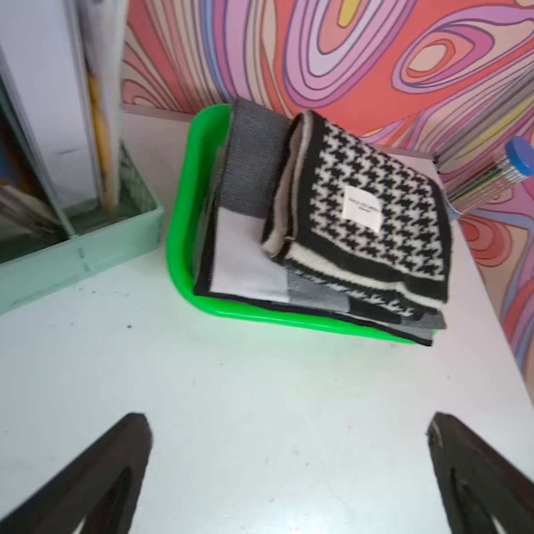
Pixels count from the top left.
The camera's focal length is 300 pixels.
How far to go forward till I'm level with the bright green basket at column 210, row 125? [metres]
about 0.345 metres
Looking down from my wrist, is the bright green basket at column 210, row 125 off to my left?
yep
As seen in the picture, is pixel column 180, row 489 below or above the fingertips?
below
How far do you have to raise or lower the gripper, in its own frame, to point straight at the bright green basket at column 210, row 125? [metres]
0.063 metres up
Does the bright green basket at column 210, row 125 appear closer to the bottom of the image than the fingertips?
nope
